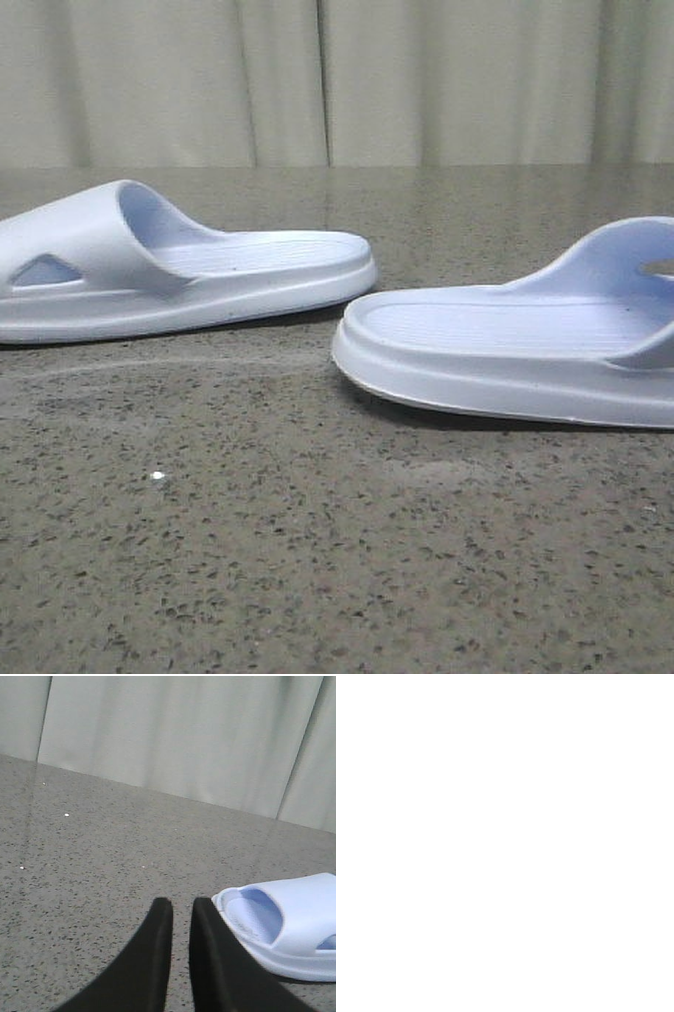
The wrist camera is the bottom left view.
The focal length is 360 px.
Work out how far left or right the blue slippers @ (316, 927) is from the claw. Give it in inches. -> right: 4.1
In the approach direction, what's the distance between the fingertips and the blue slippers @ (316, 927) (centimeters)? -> 13.4
